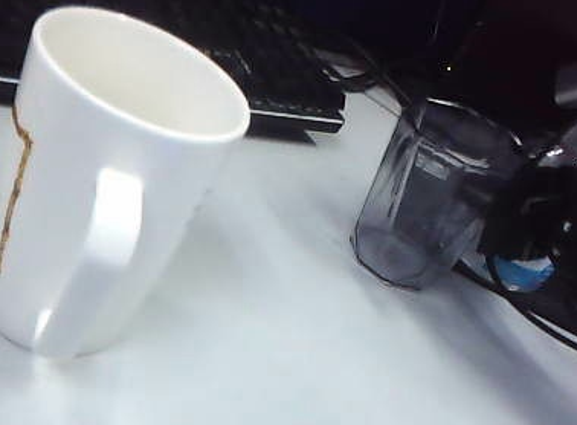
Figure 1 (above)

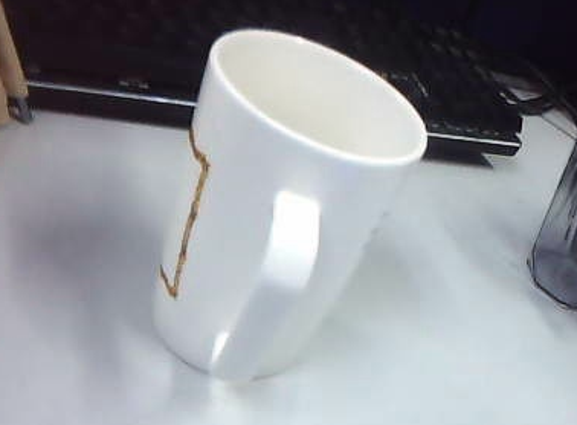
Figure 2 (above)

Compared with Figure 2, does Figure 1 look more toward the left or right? right
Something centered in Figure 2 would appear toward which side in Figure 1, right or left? left
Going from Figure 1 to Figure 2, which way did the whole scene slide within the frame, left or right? right
